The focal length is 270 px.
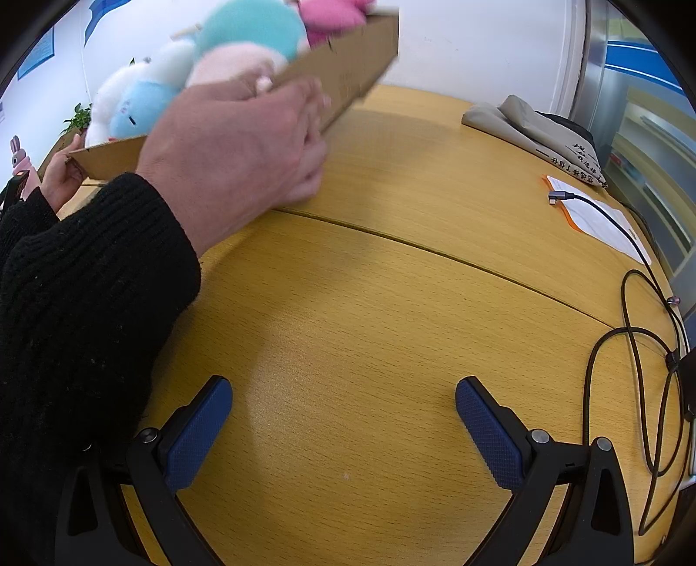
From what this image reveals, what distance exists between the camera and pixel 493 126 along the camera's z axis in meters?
0.35

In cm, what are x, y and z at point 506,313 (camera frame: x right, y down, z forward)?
(9.5, 0.7, 13.8)

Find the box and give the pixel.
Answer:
[352, 70]

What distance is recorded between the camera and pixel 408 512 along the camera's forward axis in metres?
0.08

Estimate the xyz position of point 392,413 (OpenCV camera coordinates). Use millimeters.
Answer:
(21, 49, 109)

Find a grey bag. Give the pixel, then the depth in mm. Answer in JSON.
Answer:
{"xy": [535, 126], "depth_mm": 324}

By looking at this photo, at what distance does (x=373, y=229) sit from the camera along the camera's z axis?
17.7 centimetres

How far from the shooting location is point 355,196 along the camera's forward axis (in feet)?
0.66

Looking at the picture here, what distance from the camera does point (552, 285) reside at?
0.497 feet

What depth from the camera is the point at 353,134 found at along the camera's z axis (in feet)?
0.96

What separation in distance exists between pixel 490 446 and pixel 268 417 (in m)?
0.09

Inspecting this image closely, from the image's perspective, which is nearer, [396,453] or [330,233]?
[396,453]

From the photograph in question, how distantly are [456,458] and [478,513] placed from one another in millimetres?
31

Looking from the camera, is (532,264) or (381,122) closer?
(532,264)

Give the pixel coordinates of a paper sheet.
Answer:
[604, 222]

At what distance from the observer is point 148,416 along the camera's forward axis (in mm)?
102

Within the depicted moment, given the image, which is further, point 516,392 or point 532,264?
point 532,264

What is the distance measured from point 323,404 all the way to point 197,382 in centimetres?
6.5

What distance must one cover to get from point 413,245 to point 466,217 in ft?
0.21

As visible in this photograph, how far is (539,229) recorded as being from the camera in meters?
0.19
